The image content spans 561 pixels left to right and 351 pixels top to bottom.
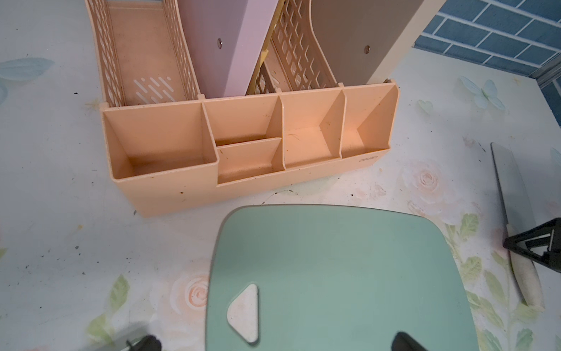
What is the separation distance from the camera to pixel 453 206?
0.39 metres

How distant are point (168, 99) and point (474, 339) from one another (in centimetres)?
50.8

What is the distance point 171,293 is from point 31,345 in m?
0.12

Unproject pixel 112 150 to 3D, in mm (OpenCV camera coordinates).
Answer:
(-139, -19, 198)

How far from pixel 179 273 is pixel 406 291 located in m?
0.29

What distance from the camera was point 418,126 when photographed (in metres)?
0.44

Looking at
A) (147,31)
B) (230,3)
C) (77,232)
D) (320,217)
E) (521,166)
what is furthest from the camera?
(521,166)

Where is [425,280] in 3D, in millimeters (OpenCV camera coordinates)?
(200, 136, 321)

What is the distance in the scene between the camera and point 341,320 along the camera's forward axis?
272 mm

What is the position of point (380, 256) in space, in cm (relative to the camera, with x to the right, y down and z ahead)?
(13.5, 10.3, 31.7)

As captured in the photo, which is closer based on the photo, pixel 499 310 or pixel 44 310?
pixel 44 310

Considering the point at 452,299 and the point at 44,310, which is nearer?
the point at 44,310

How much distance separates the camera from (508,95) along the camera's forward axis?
0.57 metres

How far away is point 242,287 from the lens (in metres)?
0.26

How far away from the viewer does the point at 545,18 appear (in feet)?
1.78

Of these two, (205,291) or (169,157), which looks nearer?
(205,291)

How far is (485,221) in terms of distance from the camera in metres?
0.40

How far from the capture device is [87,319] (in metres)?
0.21

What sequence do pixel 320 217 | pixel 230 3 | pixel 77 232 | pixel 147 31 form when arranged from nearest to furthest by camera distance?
1. pixel 230 3
2. pixel 77 232
3. pixel 320 217
4. pixel 147 31

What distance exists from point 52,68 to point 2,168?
13.2cm

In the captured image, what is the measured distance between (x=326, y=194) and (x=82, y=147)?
30.3cm

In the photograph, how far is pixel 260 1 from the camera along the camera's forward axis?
0.614 feet

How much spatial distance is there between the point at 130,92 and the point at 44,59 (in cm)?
10.7
